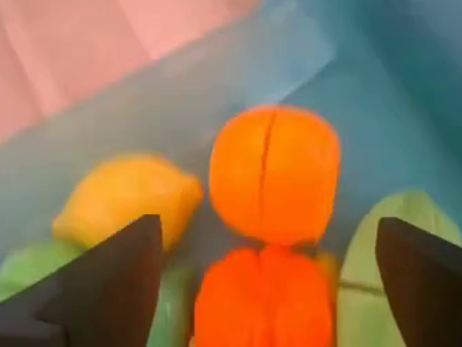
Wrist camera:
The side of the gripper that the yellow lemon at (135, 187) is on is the left.
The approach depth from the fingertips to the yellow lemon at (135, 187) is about 59mm.
